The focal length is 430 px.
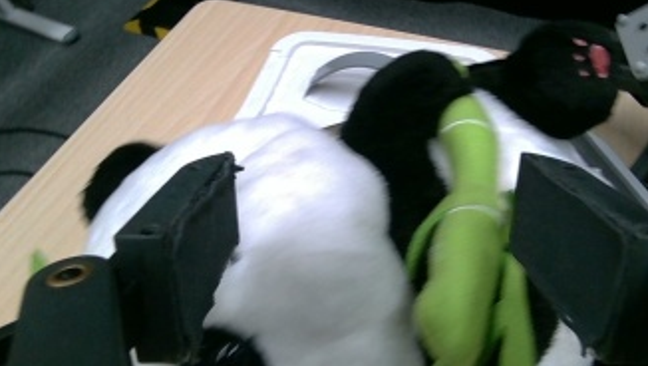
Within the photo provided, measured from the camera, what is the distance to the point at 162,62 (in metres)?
0.488

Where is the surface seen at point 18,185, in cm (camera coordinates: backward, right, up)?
(-125.8, -86.9, -0.8)

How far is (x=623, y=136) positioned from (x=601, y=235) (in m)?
0.353

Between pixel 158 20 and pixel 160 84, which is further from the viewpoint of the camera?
pixel 158 20

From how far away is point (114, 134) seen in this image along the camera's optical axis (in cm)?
43.7

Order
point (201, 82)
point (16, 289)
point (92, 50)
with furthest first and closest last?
point (92, 50) > point (201, 82) > point (16, 289)

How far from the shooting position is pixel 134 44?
5.106ft

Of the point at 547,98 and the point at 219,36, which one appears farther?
the point at 219,36

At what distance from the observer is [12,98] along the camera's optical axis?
4.841ft

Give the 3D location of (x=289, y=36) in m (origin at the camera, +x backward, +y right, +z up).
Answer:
(-0.467, -0.038, 0.160)

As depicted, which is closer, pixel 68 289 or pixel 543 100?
pixel 68 289

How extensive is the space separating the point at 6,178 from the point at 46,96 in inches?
12.85

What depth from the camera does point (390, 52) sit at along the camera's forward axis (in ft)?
1.442

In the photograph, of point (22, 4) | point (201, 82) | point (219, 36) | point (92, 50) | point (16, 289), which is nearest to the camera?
point (16, 289)

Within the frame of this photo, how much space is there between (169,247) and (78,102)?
158.5 cm

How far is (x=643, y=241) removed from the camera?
0.206ft

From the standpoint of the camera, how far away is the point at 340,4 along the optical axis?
141.8 centimetres

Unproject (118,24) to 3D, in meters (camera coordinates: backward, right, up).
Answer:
(-1.638, -0.783, 0.603)

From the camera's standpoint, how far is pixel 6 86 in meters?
1.515

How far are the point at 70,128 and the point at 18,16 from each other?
70.0 cm

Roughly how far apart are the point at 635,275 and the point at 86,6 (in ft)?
6.838

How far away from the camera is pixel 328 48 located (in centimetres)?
45.6

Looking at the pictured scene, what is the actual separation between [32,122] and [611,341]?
166.4 centimetres
